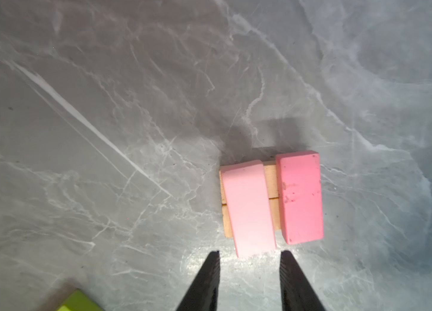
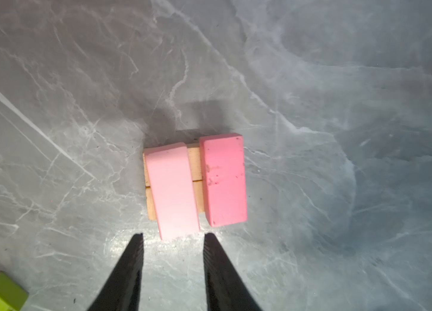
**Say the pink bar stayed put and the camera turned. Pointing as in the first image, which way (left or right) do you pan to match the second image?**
right

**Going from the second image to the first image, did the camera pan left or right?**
left

